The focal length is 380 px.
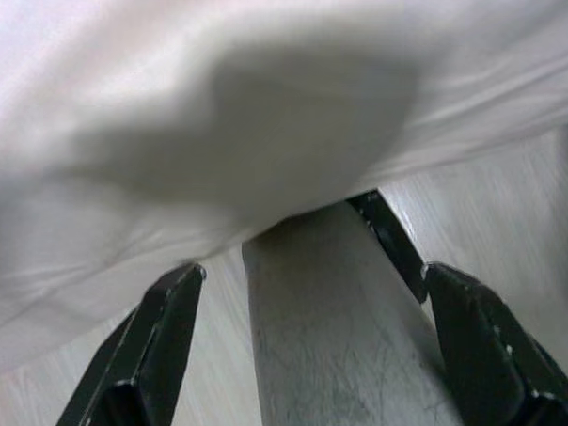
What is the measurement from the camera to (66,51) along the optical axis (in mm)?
90

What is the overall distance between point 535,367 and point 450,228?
1.563 ft

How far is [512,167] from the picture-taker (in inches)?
19.74

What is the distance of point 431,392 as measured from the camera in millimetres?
100

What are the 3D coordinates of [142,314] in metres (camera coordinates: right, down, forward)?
(-0.030, 0.022, 0.081)

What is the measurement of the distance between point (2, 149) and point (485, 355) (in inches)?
5.05

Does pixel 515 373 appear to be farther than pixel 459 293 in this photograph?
No

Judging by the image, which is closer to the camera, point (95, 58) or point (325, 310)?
point (95, 58)

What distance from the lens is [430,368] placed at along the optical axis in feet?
0.352

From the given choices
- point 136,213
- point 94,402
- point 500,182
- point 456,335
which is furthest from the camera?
point 500,182

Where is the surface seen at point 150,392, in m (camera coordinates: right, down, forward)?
(-0.025, 0.034, 0.072)

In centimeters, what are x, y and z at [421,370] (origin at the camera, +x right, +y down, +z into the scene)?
(3.9, 4.4, 10.7)

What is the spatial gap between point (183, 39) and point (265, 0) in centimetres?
2.1

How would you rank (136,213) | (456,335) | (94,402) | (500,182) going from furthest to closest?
1. (500,182)
2. (136,213)
3. (456,335)
4. (94,402)

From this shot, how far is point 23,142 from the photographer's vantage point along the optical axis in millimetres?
103

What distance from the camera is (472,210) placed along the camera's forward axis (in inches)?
20.04

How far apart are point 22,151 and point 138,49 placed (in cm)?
4.5

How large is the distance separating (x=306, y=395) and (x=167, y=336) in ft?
0.188

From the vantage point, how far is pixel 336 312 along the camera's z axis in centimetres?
14.1

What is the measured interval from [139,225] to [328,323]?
0.081 metres

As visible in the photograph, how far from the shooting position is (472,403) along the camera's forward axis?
0.083 meters

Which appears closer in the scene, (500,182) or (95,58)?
(95,58)

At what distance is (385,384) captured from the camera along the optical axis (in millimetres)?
110
